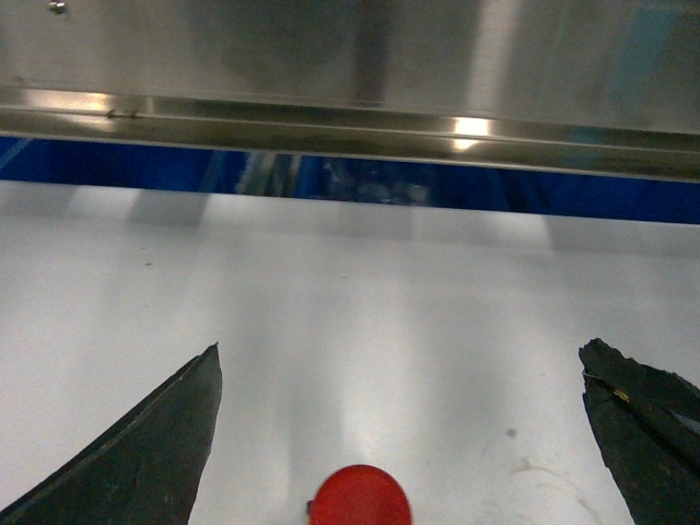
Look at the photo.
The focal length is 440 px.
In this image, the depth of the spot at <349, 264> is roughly 32 cm.
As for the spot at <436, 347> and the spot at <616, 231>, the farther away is the spot at <616, 231>.
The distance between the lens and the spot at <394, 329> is 29 cm.
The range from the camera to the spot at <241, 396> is 26 cm.
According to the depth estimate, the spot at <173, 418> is 8 cm from the camera.
